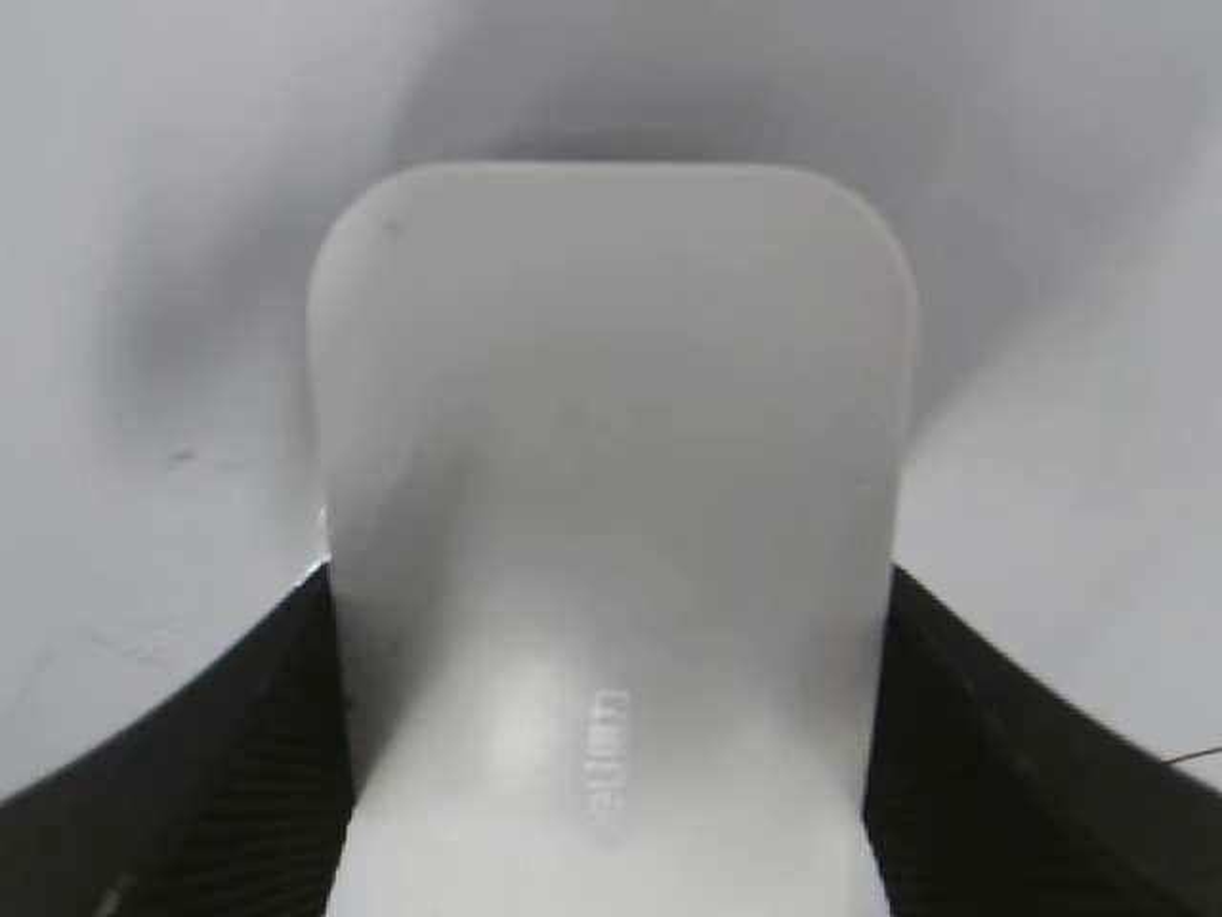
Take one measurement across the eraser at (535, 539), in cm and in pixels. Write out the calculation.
Actual size ≈ 6.0 cm
Endpoints: (329, 539), (890, 539)
Size in the image = 890 - 329 = 561 px
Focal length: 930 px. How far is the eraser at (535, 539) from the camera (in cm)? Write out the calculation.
Depth = focal length × actual size / size in the image = 930 × 6.0 / 561 = 9.9 cm
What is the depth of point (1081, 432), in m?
0.148
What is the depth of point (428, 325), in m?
0.094
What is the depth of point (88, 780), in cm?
7.1
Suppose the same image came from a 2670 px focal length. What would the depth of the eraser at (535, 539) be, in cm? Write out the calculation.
Depth = focal length × actual size / size in the image = 2670 × 6.0 / 561 = 28.6 cm
